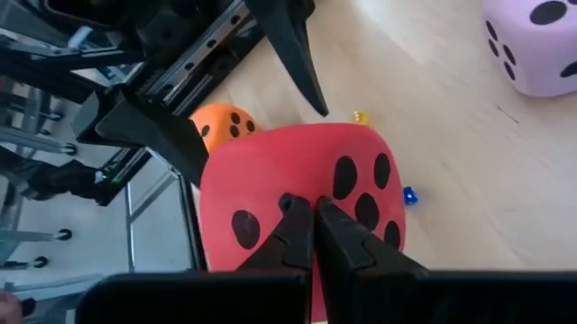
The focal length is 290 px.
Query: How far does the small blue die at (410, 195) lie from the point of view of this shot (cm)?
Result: Its depth is about 26.7 cm.
